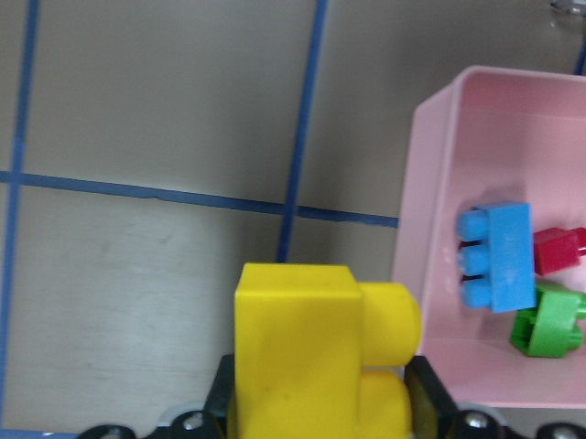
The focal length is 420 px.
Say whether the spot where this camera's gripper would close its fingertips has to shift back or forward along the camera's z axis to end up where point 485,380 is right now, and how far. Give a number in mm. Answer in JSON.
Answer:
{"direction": "forward", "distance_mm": 182}

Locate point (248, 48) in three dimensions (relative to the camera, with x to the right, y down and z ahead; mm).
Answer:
(-42, -154, 377)

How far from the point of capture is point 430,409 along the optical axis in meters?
0.121

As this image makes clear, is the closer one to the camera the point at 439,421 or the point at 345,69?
the point at 439,421

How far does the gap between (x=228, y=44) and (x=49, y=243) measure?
0.795 feet

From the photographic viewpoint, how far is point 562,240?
39.2 centimetres

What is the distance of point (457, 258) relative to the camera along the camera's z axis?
0.411 m

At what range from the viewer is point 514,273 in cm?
38.4

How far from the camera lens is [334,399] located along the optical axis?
5.10 inches

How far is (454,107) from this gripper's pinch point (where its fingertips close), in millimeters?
221

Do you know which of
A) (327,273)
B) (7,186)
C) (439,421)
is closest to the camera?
(439,421)

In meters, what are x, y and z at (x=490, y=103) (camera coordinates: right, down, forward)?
(0.173, -0.104, 0.377)

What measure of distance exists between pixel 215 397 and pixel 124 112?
12.60 inches

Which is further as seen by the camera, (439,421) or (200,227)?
(200,227)

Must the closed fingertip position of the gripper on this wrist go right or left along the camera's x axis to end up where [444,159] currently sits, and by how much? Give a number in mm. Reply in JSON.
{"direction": "right", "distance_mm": 95}

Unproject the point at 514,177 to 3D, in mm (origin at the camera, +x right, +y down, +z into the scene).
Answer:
(210, -42, 407)

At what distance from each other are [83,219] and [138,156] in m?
0.076

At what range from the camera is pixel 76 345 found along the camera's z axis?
40.0cm

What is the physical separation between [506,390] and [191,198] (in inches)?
12.07

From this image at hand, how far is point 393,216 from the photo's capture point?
40.5 centimetres

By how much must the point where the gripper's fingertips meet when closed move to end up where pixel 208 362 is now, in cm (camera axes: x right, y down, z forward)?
(-9.7, 8.0, 25.1)

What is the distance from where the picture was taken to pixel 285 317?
0.126 m

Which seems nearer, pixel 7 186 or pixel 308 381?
pixel 308 381

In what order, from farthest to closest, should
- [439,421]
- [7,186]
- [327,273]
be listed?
[7,186] → [327,273] → [439,421]

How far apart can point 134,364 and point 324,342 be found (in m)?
0.338

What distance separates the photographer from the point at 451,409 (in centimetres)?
11.7

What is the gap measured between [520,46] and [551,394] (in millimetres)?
305
